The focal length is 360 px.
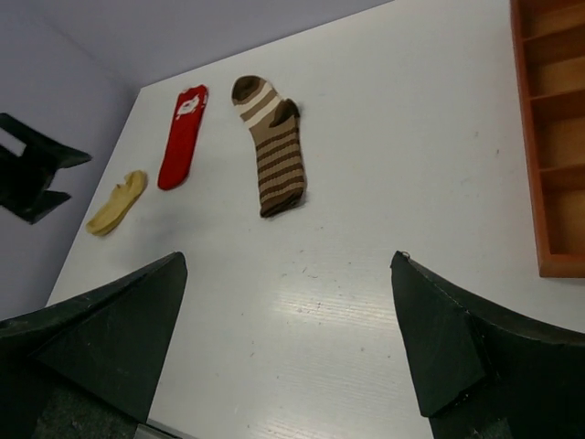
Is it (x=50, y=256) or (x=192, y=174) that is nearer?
(x=192, y=174)

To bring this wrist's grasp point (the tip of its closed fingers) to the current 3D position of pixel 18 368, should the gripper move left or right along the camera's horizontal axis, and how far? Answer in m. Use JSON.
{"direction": "left", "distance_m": 0.044}

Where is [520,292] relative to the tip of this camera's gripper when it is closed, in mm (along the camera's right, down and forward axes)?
(214, 52, 187)

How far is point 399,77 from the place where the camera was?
1.712 ft

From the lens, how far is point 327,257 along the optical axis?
0.458m

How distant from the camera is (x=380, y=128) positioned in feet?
1.641

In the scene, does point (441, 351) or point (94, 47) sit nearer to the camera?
point (441, 351)

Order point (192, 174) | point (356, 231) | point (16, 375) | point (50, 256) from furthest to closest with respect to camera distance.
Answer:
point (50, 256) → point (192, 174) → point (356, 231) → point (16, 375)

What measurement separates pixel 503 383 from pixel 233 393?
1.442ft

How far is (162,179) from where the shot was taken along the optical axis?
705 mm

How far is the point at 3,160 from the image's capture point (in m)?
0.465

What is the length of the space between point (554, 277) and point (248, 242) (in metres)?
0.374

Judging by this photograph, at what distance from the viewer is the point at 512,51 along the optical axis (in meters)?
0.447

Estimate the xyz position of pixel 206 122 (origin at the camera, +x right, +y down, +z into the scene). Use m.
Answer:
(-0.189, -0.193, 0.723)

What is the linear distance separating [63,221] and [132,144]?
238mm

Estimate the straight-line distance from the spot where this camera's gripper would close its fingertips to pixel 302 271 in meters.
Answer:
0.323

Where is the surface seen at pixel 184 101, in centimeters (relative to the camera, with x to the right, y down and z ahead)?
(-25.4, -25.6, 78.5)

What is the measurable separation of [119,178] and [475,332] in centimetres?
86.5

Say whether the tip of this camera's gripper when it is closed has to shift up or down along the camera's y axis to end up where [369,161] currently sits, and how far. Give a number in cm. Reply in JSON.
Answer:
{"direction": "up", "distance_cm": 9.5}

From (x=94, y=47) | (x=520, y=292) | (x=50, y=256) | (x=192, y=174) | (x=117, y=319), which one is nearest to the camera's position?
(x=117, y=319)

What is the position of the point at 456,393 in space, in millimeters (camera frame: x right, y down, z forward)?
(38, 43, 87)

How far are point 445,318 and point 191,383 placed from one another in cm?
47.4

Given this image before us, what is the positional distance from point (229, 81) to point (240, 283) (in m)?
0.447

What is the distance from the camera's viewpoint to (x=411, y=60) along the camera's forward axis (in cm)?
52.3

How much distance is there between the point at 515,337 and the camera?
6.8cm

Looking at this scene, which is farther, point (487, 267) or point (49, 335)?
point (487, 267)

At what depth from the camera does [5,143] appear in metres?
0.730
